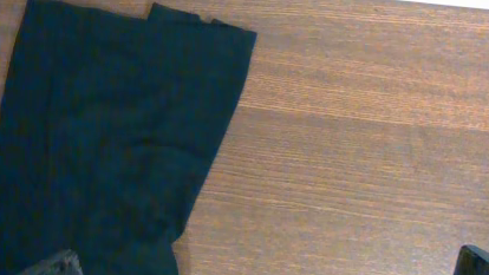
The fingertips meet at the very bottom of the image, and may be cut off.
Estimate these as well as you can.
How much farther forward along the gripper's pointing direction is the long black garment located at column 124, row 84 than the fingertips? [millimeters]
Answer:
328 millimeters or so.
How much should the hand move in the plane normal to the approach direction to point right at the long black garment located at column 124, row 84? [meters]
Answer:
Shift 0.161 meters to the left and 0.065 meters down.
